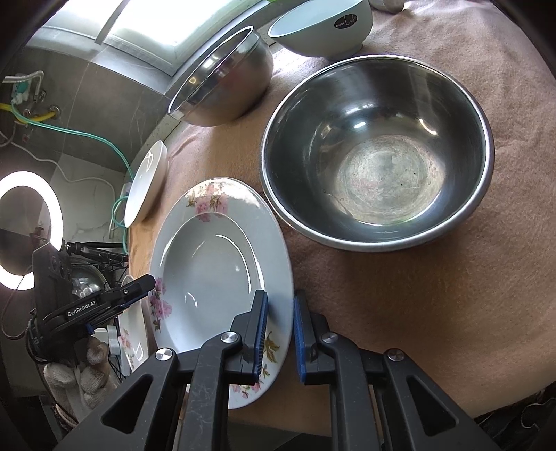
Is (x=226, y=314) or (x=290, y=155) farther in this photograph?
(x=226, y=314)

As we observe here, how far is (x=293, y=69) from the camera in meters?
0.187

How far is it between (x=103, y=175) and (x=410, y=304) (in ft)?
2.700

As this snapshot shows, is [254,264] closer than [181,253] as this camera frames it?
Yes

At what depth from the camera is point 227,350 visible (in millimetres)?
70

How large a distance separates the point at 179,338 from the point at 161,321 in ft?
0.111

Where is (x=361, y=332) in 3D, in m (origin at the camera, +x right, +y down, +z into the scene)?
(0.047, 0.053, 0.111)

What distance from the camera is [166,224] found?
0.709 feet

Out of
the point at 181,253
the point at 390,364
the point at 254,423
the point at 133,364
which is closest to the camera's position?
the point at 390,364

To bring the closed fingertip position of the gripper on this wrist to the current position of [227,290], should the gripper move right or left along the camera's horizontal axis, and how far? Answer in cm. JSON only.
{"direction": "left", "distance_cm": 4.2}

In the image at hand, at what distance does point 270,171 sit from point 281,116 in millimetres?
37

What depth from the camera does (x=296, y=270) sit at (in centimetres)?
14.6

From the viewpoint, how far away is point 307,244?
0.144 m

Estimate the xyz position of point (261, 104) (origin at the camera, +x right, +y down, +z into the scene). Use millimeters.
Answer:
(-20, -151, 202)

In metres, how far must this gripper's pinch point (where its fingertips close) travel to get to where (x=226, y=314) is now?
0.061

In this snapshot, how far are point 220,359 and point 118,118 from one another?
0.638m

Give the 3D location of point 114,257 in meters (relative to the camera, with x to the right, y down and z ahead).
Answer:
(-0.395, 0.040, 0.403)

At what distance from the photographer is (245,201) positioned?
5.88 inches

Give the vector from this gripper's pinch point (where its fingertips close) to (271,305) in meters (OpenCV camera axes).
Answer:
(-0.006, 0.000, -0.009)

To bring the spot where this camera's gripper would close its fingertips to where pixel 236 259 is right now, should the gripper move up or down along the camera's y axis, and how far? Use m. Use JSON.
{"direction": "up", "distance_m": 0.022}

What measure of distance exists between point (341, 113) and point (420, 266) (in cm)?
10.1

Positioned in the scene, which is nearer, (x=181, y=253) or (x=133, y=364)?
(x=181, y=253)

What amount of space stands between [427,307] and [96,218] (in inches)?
29.56

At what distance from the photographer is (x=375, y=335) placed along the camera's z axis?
10.5 centimetres

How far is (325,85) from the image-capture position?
100mm

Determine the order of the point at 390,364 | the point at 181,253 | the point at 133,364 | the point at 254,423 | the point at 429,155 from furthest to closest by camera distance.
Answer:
the point at 133,364 > the point at 181,253 > the point at 254,423 > the point at 429,155 > the point at 390,364

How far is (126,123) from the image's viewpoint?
0.408m
